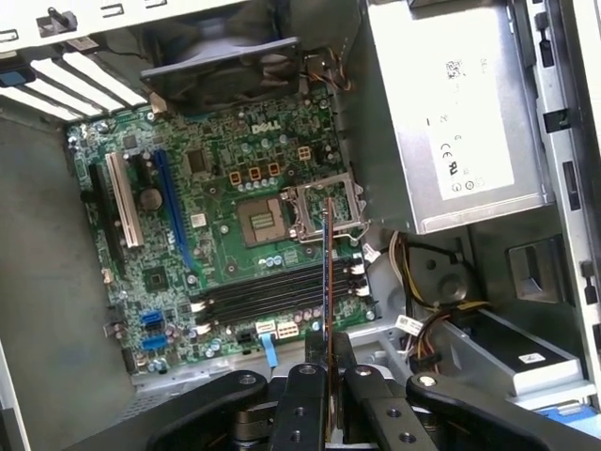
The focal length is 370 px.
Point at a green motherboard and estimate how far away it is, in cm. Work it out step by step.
Pixel: (211, 256)
Opposite edges: (97, 249), (359, 199)
Apparent size = √((359 − 97)² + (249 − 199)²) = 267 px
Physical size ≈ 24.8 cm
Depth = focal length × physical size / apparent size = 370 × 24.8 / 267 = 34.4 cm
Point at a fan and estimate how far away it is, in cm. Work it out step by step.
Pixel: (218, 60)
Opposite edges: (141, 76), (298, 42)
Apparent size = √((298 − 141)² + (76 − 42)²) = 161 px
Physical size ≈ 8.8 cm
Depth = focal length × physical size / apparent size = 370 × 8.8 / 161 = 20.2 cm
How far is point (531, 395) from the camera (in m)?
0.212
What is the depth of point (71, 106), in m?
0.309
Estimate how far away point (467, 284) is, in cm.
36.6
